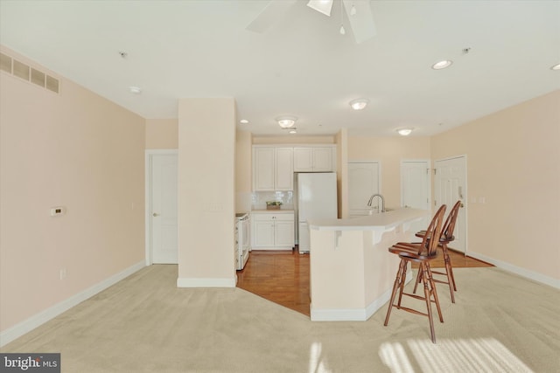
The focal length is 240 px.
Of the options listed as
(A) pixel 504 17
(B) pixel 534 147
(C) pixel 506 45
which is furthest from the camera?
(B) pixel 534 147

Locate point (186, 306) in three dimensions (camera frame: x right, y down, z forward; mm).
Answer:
(-1053, 1354, 2719)

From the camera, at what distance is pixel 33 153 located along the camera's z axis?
232 cm

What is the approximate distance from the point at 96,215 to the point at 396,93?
13.8ft

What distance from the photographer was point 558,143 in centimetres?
309

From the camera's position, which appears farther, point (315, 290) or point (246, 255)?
point (246, 255)

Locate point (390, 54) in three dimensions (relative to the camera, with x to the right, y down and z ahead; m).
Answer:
(1.03, -1.22, 2.23)

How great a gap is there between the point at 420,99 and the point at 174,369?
13.4ft

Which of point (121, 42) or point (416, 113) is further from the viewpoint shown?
point (416, 113)

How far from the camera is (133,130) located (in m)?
3.85

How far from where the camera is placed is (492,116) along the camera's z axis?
13.2ft

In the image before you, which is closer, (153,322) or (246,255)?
(153,322)

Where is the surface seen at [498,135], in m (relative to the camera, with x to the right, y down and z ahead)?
(3.56, -0.83, 3.93)

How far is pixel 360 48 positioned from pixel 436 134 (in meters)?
4.33

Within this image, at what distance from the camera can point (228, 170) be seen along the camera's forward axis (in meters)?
3.27

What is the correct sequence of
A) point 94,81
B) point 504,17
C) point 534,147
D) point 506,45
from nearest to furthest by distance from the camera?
point 504,17, point 506,45, point 94,81, point 534,147

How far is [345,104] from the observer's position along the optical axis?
3.55 meters

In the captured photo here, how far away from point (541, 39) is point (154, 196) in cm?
508

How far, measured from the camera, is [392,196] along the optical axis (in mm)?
5645

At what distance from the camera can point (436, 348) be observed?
6.38ft

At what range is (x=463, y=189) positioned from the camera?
4656mm

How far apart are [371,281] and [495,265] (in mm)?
3003

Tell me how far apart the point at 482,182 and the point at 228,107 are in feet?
14.7
